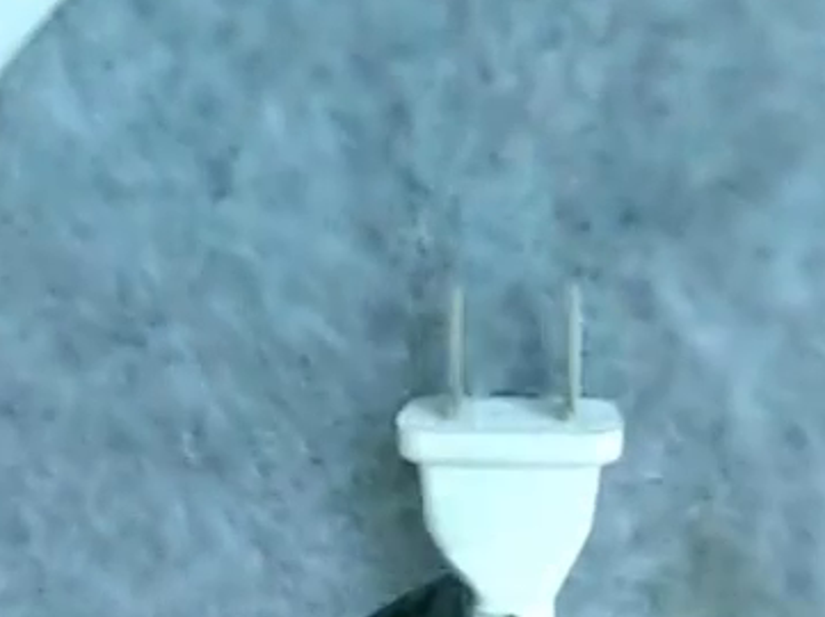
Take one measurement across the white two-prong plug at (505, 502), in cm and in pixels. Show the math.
Real span ≈ 1.9 cm
Opposite edges: (426, 524), (600, 476)
Span in pixels = √((600 − 426)² + (524 − 476)²) = 180 px
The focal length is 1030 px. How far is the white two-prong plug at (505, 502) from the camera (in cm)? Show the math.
Depth = focal length × real span / span in pixels = 1030 × 1.9 / 180 = 10.9 cm
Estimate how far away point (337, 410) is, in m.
0.12
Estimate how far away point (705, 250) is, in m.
0.11
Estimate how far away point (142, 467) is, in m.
0.12
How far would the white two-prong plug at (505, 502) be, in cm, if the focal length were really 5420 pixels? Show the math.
Depth = focal length × real span / span in pixels = 5420 × 1.9 / 180 = 57.2 cm
